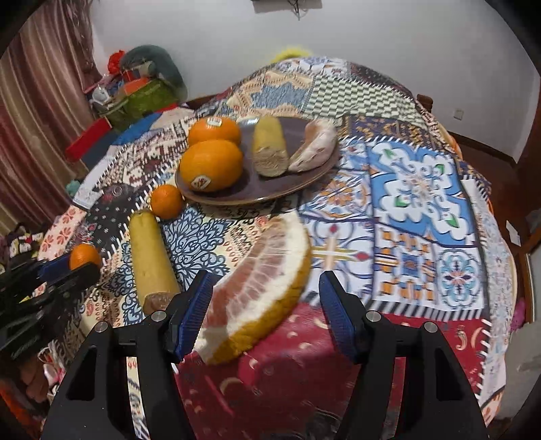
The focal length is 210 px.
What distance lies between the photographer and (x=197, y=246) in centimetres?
17.9

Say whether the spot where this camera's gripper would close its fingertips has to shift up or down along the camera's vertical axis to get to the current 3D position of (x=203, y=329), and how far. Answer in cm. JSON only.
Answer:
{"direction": "down", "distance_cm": 3.2}

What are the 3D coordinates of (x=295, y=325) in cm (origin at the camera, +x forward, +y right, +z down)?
(12.2, 2.0, 6.4)

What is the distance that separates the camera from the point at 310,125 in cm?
23.5

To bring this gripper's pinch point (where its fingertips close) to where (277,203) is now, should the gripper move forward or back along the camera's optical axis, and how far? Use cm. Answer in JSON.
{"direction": "forward", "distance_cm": 6.0}

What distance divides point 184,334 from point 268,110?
1.268 ft

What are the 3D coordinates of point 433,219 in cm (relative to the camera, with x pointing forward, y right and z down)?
(16.1, 17.2, -0.6)

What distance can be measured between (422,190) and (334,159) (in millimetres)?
105

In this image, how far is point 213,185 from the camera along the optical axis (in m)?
0.18

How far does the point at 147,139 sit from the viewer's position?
0.33m

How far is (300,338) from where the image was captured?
0.379 feet

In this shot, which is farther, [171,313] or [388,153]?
[388,153]

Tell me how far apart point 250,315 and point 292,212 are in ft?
0.30

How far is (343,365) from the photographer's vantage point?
0.324 ft

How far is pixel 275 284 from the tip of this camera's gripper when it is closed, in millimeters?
8

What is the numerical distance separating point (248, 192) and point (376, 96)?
407 mm

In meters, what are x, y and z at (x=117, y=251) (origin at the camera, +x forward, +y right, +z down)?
(0.191, -0.164, 0.030)

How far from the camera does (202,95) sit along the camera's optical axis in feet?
4.62

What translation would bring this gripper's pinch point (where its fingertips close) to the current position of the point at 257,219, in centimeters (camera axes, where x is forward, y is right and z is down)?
(5.1, -0.7, -4.1)

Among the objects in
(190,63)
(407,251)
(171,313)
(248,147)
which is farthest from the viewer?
(190,63)

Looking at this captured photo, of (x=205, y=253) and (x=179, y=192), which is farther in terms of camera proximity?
(x=179, y=192)

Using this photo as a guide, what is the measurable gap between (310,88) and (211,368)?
1.677 ft

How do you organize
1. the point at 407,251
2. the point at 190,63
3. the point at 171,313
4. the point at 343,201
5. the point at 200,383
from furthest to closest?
the point at 190,63, the point at 343,201, the point at 407,251, the point at 200,383, the point at 171,313

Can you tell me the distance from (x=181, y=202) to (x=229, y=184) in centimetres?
5.6

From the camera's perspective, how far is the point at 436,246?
5.68 inches

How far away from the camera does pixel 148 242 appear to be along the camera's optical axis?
6.22 inches
